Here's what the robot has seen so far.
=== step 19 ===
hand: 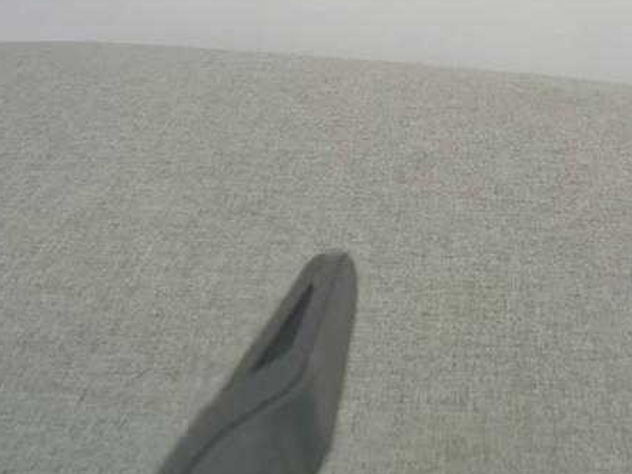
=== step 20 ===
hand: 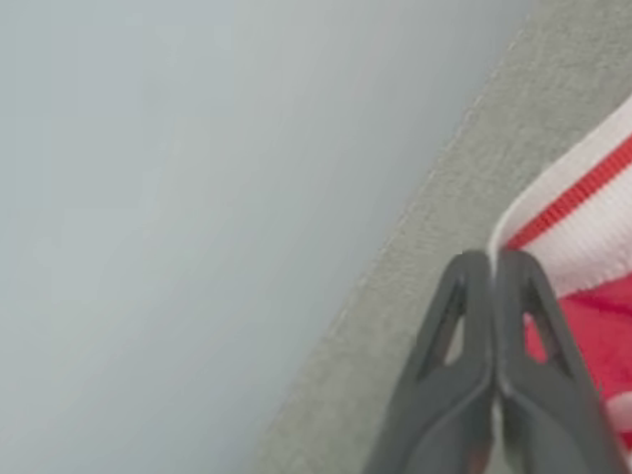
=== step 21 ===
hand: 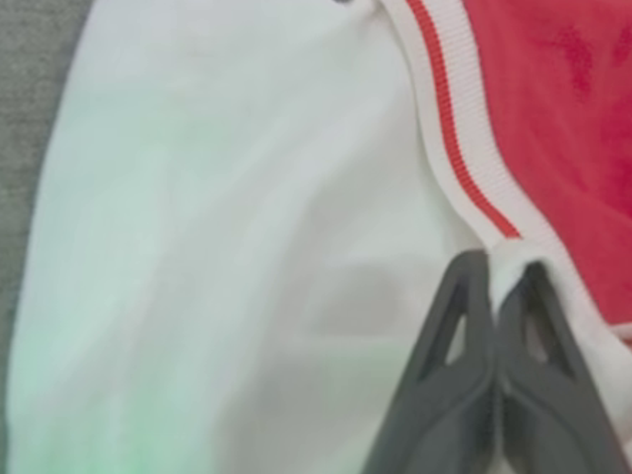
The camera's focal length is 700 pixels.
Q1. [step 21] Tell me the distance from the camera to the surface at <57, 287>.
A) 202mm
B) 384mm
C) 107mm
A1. C

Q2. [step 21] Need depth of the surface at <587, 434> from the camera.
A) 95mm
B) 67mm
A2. B

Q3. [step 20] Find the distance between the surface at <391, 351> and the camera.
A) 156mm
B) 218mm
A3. B

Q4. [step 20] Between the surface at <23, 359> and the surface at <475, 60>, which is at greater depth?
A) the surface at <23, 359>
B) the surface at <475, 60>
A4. B

